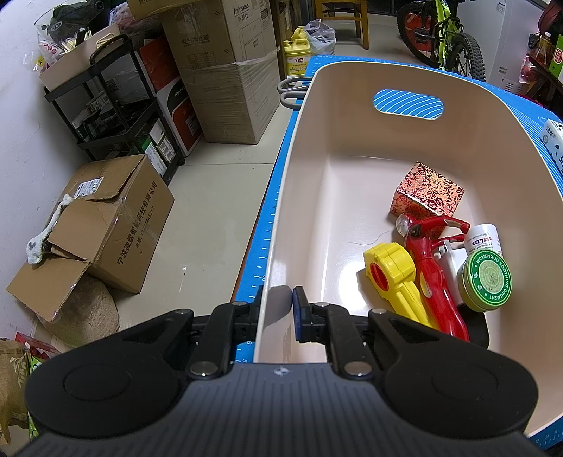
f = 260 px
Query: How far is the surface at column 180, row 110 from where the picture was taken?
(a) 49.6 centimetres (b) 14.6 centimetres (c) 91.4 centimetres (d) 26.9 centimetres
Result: (c) 91.4 centimetres
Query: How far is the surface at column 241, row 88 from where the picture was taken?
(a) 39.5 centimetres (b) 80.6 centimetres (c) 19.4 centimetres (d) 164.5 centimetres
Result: (b) 80.6 centimetres
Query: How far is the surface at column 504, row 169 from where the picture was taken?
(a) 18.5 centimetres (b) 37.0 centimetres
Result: (a) 18.5 centimetres
